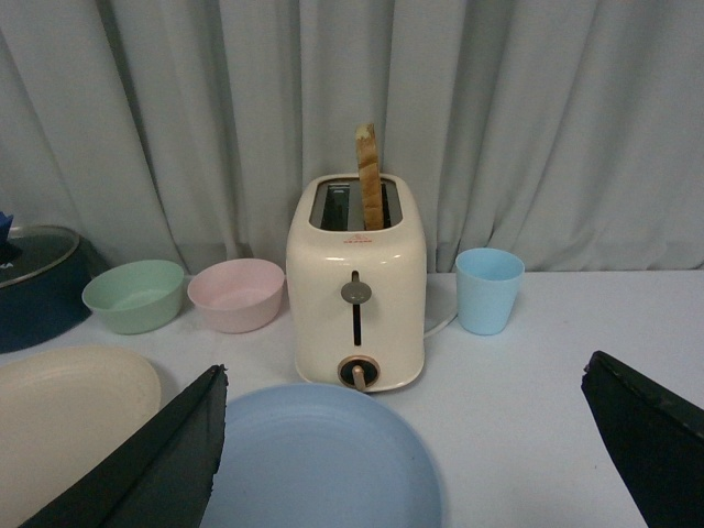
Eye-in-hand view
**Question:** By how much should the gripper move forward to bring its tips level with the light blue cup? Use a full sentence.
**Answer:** To be level with the light blue cup, the gripper must still advance 0.319 m.

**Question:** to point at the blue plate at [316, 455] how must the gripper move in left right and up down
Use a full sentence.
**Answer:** Relative to where the gripper currently aims, the blue plate lies 0.039 m to the left and 0.252 m down.

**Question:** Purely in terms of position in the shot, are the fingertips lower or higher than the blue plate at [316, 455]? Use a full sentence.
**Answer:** In the shot, the fingertips appear higher than the blue plate at [316, 455].

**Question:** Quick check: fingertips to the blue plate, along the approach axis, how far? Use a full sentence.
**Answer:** The forward offset of the blue plate from the gripper's fingertips along the tool axis is 0.165 m.

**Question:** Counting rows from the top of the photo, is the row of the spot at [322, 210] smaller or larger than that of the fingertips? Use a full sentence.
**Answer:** The row number is smaller for the spot at [322, 210].

